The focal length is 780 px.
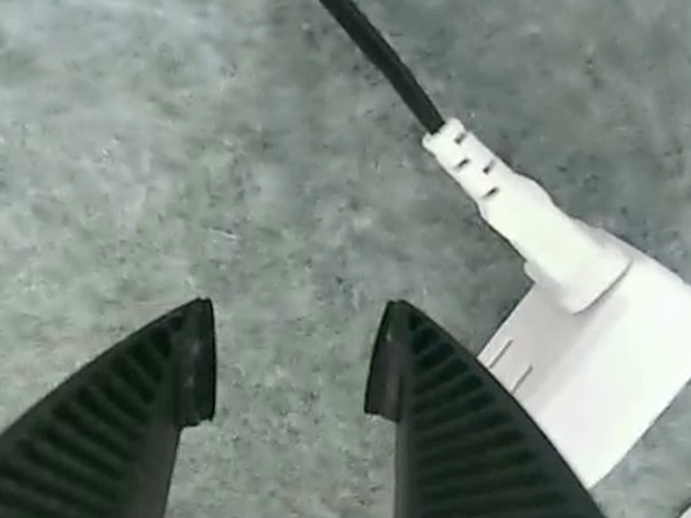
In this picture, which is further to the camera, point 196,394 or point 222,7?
point 222,7

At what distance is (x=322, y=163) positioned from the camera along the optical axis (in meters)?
0.15

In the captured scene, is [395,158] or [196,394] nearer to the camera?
[196,394]

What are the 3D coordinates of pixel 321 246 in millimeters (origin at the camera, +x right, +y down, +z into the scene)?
(-5, -2, 160)

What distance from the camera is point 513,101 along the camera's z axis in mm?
151

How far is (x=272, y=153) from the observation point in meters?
0.15

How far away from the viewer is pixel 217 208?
0.16 metres

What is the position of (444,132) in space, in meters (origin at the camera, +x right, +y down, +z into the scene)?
(0.018, -0.023, 0.141)

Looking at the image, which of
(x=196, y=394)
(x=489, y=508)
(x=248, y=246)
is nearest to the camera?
(x=489, y=508)

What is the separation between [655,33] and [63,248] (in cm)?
12.2

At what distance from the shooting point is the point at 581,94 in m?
0.15

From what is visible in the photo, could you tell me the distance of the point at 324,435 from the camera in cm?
18.0

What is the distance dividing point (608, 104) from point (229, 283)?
8.3 cm

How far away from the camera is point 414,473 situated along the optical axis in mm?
95

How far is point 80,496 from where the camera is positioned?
0.09 m

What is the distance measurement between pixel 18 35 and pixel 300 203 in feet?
0.20

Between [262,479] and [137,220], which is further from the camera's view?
[262,479]

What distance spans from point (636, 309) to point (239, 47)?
0.275 feet

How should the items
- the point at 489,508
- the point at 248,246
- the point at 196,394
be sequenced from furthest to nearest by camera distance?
the point at 248,246 → the point at 196,394 → the point at 489,508

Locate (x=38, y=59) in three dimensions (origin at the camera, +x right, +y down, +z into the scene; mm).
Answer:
(-57, -37, 141)

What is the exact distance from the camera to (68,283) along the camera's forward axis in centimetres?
16.0
